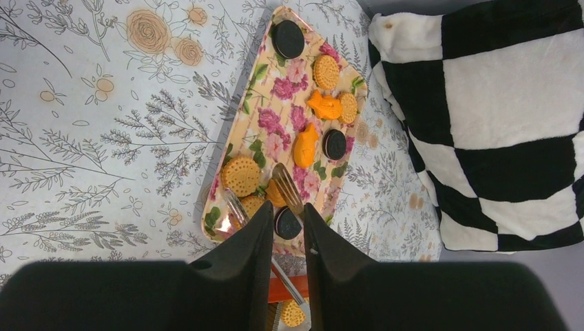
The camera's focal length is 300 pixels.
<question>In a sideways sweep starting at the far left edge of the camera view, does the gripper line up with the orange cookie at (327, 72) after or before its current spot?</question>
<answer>After</answer>
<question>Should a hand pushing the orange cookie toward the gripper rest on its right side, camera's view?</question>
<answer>Yes</answer>
